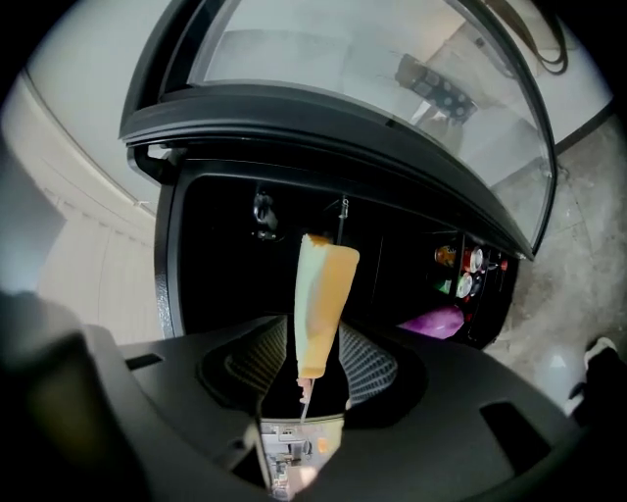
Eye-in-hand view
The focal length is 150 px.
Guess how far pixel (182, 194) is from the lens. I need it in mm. 105 mm
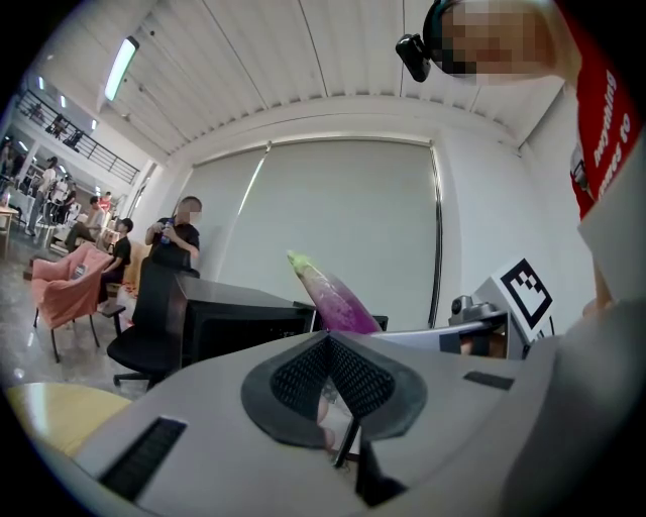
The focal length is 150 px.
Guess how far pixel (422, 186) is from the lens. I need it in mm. 1041 mm
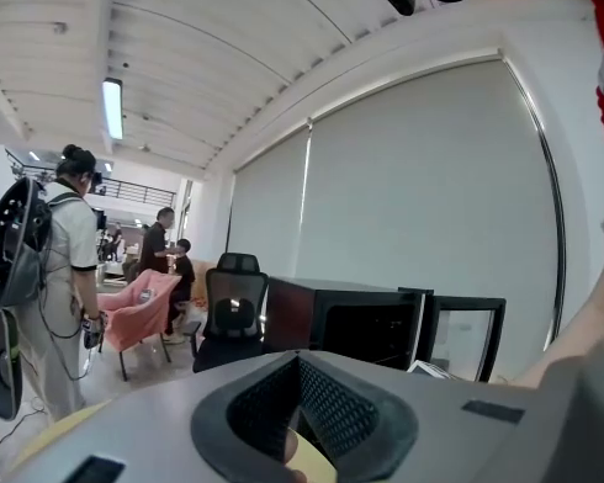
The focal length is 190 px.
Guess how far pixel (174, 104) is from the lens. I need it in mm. 1772 mm
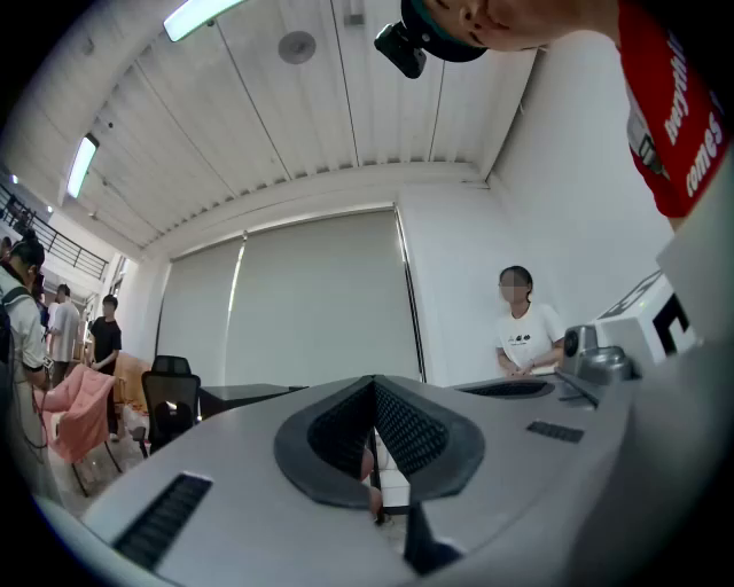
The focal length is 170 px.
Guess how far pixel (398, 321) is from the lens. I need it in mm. 1312 mm
